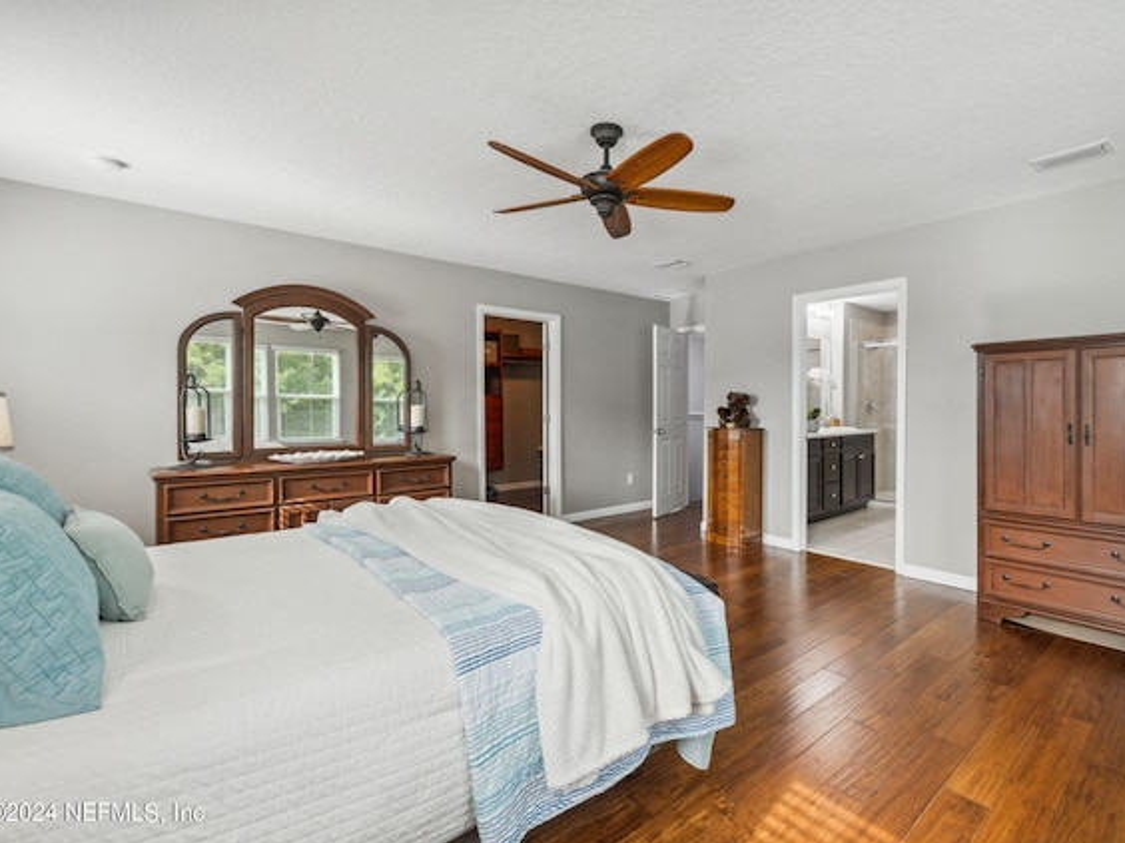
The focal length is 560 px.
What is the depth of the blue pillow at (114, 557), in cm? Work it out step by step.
Edge pixels: (90, 509), (138, 620)
Actual size ~ 32.4 cm
Apparent size = sqrt((138 - 90)**2 + (620 - 509)**2) = 121 px
Distance from the camera = focal length * actual size / apparent size = 560 * 32.4 / 121 = 150.0 cm
